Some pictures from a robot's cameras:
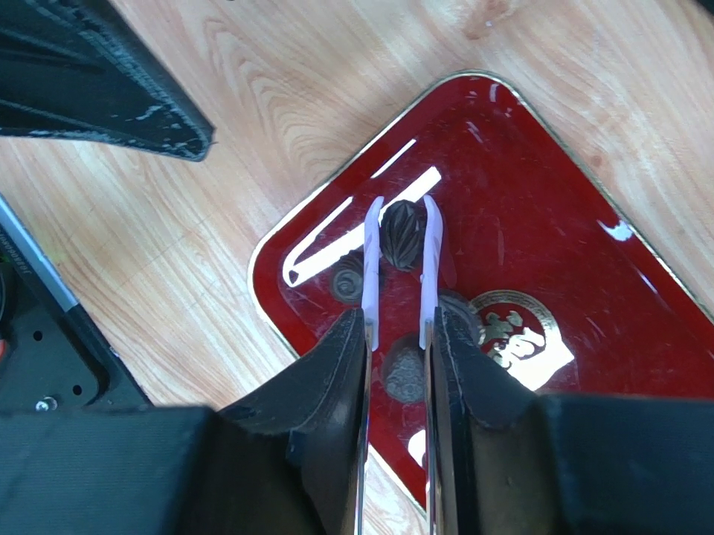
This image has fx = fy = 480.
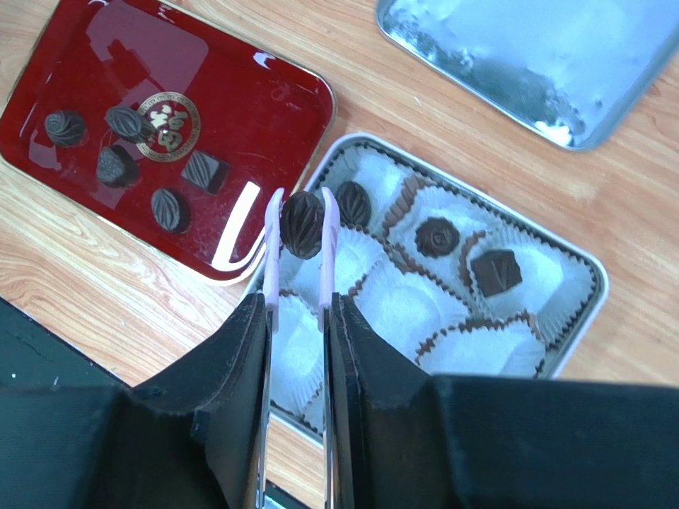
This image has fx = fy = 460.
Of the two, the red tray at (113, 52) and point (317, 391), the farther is the red tray at (113, 52).
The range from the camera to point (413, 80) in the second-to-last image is 10 in.
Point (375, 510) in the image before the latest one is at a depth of 10 in.
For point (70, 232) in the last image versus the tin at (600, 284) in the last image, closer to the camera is the tin at (600, 284) in the last image.
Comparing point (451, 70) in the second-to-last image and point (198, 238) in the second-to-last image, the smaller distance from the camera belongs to point (451, 70) in the second-to-last image.
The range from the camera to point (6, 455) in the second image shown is 1 in.
